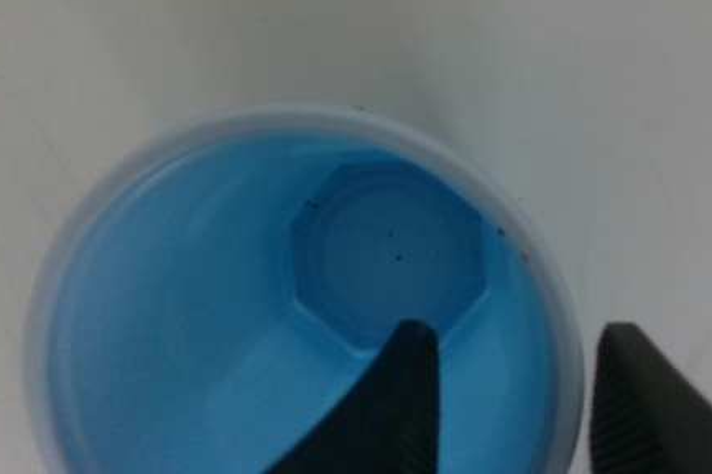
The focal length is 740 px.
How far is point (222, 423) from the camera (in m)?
0.139
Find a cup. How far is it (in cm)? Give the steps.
Pixel: (283, 311)
Edge pixels: (36, 291), (564, 291)
Apparent size = 564 - 36 = 528 px
Real size ≈ 11.5 cm
Depth = focal length * real size / apparent size = 740 * 11.5 / 528 = 16.1 cm
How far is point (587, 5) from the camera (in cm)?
15.7
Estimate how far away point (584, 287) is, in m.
0.162
